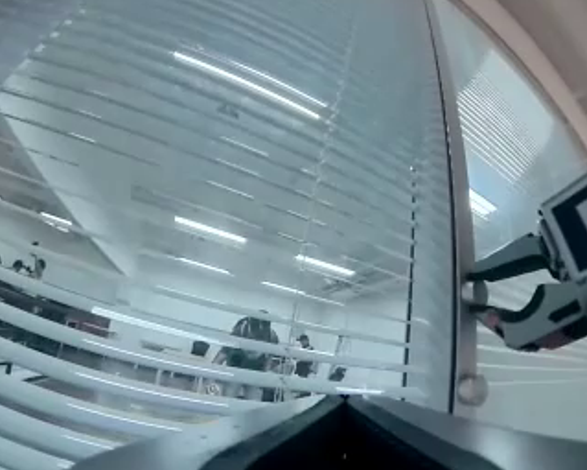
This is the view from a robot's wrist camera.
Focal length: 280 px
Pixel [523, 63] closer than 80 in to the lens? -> yes
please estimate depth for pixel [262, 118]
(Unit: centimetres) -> 25.2
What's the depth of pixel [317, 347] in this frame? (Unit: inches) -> 7.8
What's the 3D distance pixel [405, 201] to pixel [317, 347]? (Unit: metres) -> 0.177
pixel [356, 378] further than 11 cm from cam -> yes
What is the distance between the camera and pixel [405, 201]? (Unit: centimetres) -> 27.7
